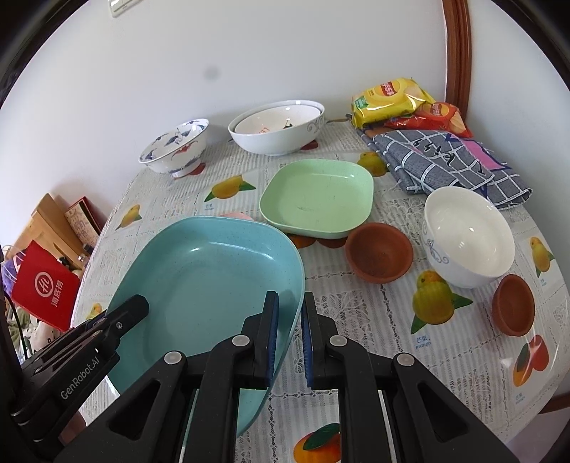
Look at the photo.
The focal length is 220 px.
**Question:** Hey, which is nearer the camera, the white bowl near (467, 235) or pixel (115, 308)?
**Answer:** pixel (115, 308)

**Question:** Hey, which is nearer the camera, pixel (419, 168) or the green plate near (317, 196)?
**Answer:** pixel (419, 168)

**Question:** Hey, which is nearer the camera, the checked cloth near (449, 160) or pixel (362, 288)?
**Answer:** pixel (362, 288)

**Question:** Hey, which is nearer the camera, pixel (139, 125) or pixel (169, 243)?
**Answer:** pixel (169, 243)

